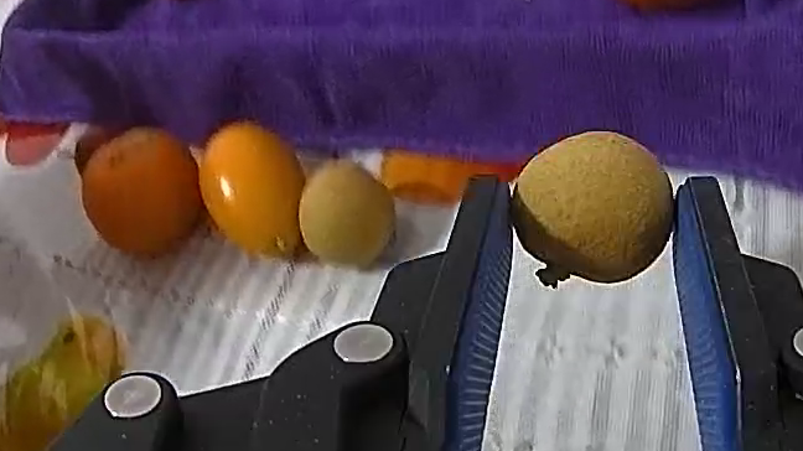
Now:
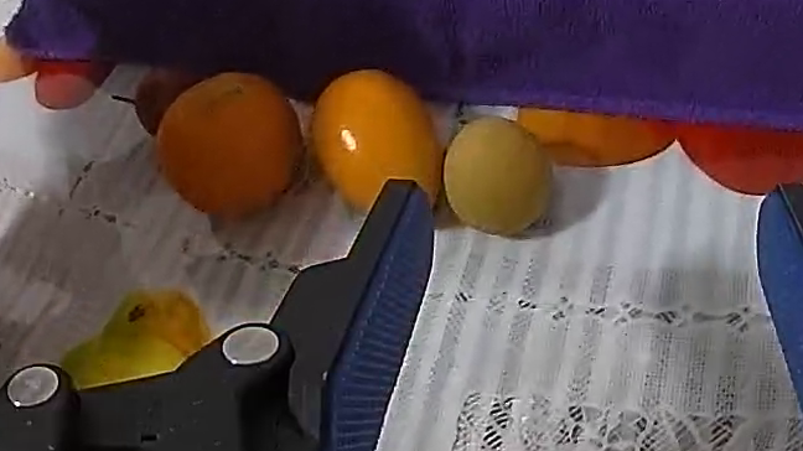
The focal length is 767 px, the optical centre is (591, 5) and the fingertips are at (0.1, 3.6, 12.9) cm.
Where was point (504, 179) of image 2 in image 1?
[351, 219]
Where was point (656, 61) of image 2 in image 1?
[489, 106]
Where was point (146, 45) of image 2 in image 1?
[91, 107]
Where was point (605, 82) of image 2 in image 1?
[454, 126]
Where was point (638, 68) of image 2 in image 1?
[476, 113]
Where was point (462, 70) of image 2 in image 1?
[333, 119]
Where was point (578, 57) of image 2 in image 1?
[422, 104]
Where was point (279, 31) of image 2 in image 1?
[188, 90]
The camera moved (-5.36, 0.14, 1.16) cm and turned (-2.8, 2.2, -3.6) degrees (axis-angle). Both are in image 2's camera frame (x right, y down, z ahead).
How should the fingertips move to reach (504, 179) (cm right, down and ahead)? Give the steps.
In image 1: (351, 219)
Lens distortion: too large to triangulate
Depth by eye ≈ 17.5 cm
Right of the camera = (x - centre x) · depth / focal length = (504 - 591) · 17.5 / 767 = -2.0 cm
Down from the camera = (y - centre y) · depth / focal length = (179 - 5) · 17.5 / 767 = 4.0 cm
From the fingertips = (right, down, depth) - fingertips = (-2.0, 4.0, 17.5) - (0.1, 3.6, 12.9) = (-2.1, 0.4, 4.6) cm
Would closing now pinch that exact spot? no
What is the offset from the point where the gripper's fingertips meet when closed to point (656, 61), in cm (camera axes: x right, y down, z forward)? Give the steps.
In image 1: (489, 106)
Lens distortion: small
With the camera's turn undone = (489, 106) rotated by (2.8, -2.2, 3.6) degrees = (454, 61)
Shift in x = 454 - 656 = -202 px
Pixels from centre = 454 - 591 = -137 px
Depth = (focal length · move right - pixels from centre · move ahead) / shift = (767 · (-5.36) - (-137) · 1.16) / (-202) = (-4111.12 - (-158.92)) / (-202) = -3952.2 / (-202) = 19.6 cm
Right of the camera = (x - centre x) · depth / focal length = (656 - 591) · 19.6 / 767 = 1.7 cm
Down from the camera = (y - centre y) · depth / focal length = (61 - 5) · 19.6 / 767 = 1.4 cm
From the fingertips = (right, down, depth) - fingertips = (1.7, 1.4, 19.6) - (0.1, 3.6, 12.9) = (1.6, -2.2, 6.7) cm
Would closing now pinch that exact spot? no
